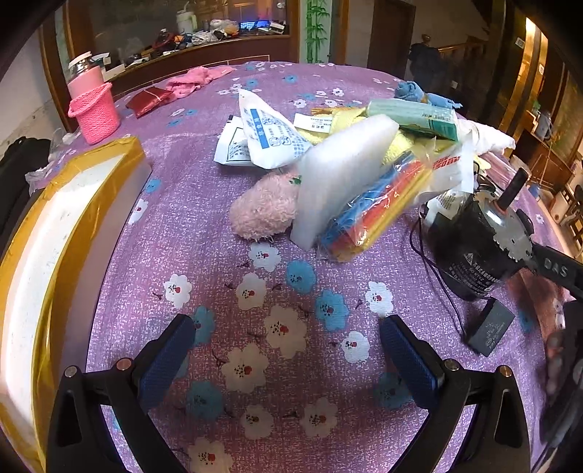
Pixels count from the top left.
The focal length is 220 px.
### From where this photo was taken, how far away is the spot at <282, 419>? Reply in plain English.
I'd estimate 8.0 cm.

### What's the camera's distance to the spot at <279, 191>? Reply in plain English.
The depth is 11.5 cm.

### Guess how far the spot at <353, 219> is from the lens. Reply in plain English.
Close to 9.7 cm.

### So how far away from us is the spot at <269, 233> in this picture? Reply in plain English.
Looks like 12.0 cm.

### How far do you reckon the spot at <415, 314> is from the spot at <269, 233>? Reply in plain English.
The distance is about 9.4 cm.

